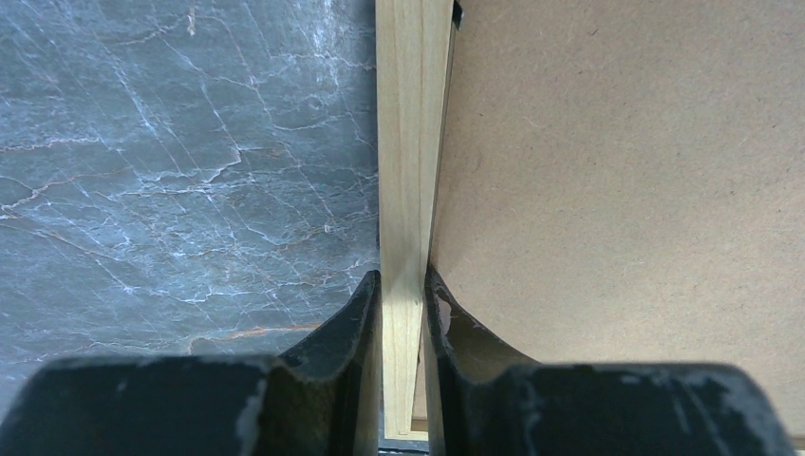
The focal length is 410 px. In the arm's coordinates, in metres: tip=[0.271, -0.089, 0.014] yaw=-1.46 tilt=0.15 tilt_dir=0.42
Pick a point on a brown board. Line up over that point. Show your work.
Brown board: pixel (619, 249)
Going straight down, the gripper lands at: (403, 280)
Error right in the picture ≈ 0.071 m
Error up in the picture ≈ 0.018 m
Picture right, in the arm's axes = (cos(yaw), sin(yaw)) = (cos(-1.46), sin(-1.46)) = (0.111, -0.994)
Picture up, in the arm's axes = (-sin(yaw), cos(yaw)) = (0.994, 0.111)
Move = error right · picture right + error up · picture up = 0.071 · (0.111, -0.994) + 0.018 · (0.994, 0.111) = (0.026, -0.069) m
Target = tip + move = (0.271, -0.089) + (0.026, -0.069) = (0.297, -0.158) m
Length of the move = √(0.026² + (-0.069)²) = 0.074 m
Lined up before the move (within 0.02 m)? 0.074 ≥ 0.02, so no
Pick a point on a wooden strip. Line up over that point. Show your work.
Wooden strip: pixel (415, 26)
Going straight down, the gripper lands at: (403, 280)
Error right in the picture ≈ 0.004 m
Error up in the picture ≈ 0.088 m
Picture right, in the arm's axes = (cos(yaw), sin(yaw)) = (cos(-1.46), sin(-1.46)) = (0.111, -0.994)
Picture up, in the arm's axes = (-sin(yaw), cos(yaw)) = (0.994, 0.111)
Move = error right · picture right + error up · picture up = 0.004 · (0.111, -0.994) + 0.088 · (0.994, 0.111) = (0.088, 0.006) m
Target = tip + move = (0.271, -0.089) + (0.088, 0.006) = (0.359, -0.083) m
Length of the move = √(0.088² + 0.006²) = 0.088 m
Lined up before the move (within 0.02 m)? 0.088 ≥ 0.02, so no
